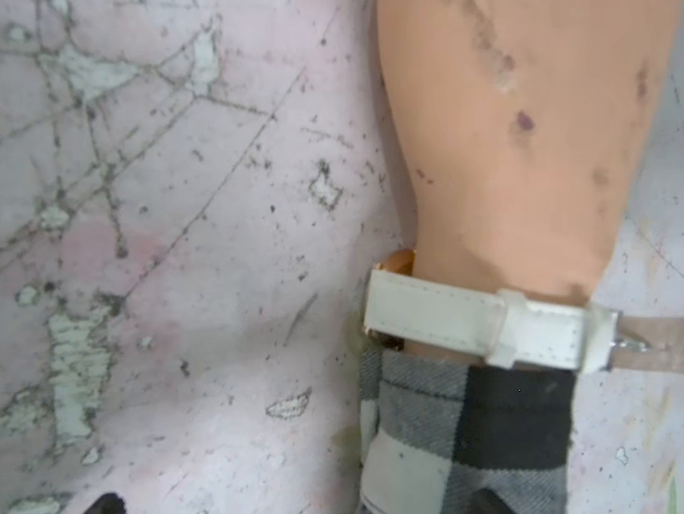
| the strap located at (502, 326) end-to-end length (inches) | 2.5 |
| the strap located at (502, 326) distance to camera (inches) | 4.0 |
